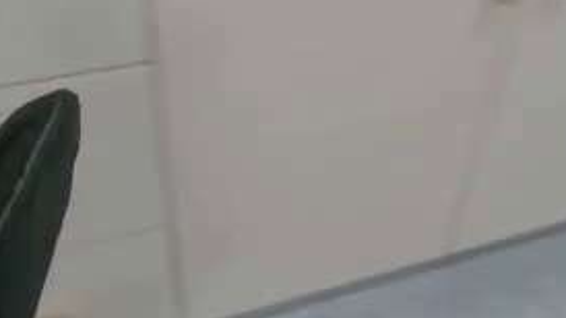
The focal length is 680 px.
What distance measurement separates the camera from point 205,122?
65.6 centimetres

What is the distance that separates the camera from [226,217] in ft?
2.528

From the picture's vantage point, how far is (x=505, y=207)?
3.223 feet

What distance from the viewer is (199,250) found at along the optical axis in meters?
0.796

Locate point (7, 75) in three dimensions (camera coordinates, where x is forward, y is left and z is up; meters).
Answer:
(0.543, 0.223, 0.068)

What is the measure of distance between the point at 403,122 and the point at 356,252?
0.773 feet

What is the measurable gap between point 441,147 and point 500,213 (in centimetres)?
22.4

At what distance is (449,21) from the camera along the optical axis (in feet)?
2.214

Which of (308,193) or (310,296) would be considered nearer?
(308,193)

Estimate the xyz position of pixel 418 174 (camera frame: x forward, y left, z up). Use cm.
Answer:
(84.9, -16.9, -1.9)

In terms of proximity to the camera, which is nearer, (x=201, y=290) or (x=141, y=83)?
(x=141, y=83)

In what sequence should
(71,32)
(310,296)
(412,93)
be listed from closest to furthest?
(71,32) → (412,93) → (310,296)

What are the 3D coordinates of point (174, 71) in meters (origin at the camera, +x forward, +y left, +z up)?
(0.597, 0.096, 0.078)

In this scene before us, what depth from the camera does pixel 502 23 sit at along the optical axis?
2.325ft

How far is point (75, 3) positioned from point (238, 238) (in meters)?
0.377

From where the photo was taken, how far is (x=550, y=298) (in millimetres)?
1094

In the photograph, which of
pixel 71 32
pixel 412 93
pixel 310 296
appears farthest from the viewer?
pixel 310 296

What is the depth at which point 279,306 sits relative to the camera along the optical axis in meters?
1.037

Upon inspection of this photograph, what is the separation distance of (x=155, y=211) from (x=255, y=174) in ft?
0.369

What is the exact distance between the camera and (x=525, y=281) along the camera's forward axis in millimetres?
1110

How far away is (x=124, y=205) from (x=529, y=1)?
0.472 metres

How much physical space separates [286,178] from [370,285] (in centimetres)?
39.8
